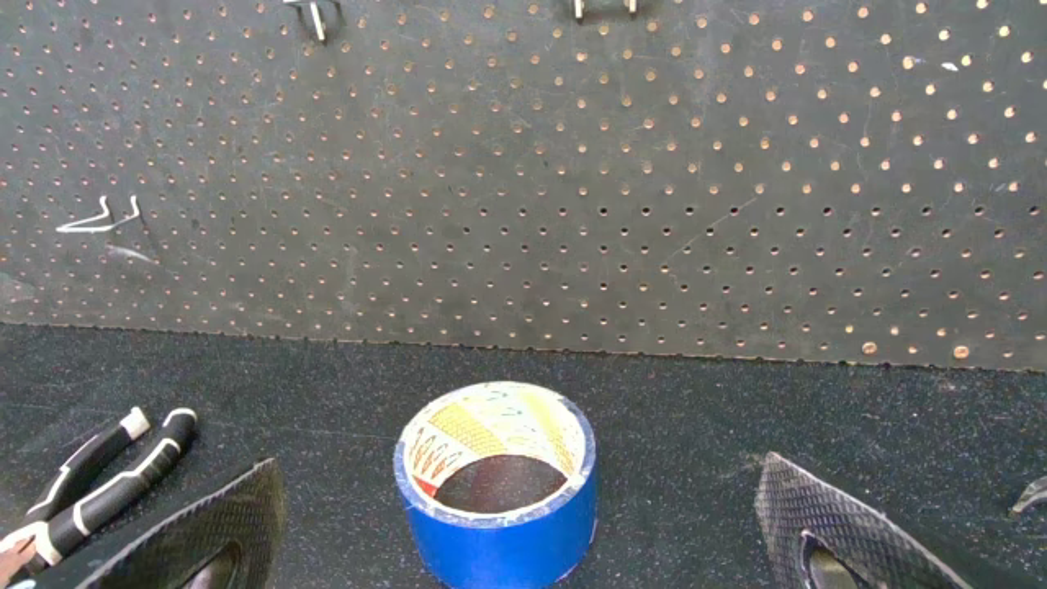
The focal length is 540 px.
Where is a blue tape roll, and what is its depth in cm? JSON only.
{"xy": [514, 548], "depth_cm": 21.3}
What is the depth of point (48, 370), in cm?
41.5
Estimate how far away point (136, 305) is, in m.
0.443
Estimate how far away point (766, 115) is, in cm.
29.1
